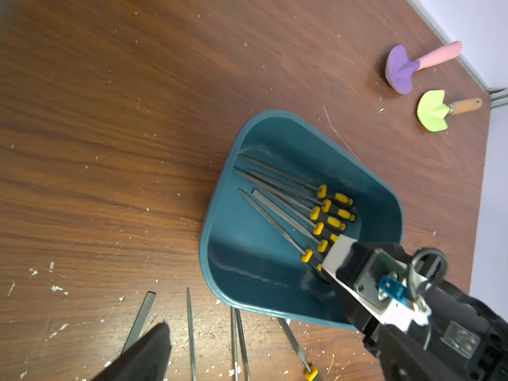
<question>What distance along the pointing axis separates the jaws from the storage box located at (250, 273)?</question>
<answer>5.0 inches</answer>
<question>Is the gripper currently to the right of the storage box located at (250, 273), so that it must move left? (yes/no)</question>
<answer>yes</answer>
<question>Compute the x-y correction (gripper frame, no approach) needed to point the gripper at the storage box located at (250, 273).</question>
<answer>left: 1.0 inches and down: 3.6 inches</answer>
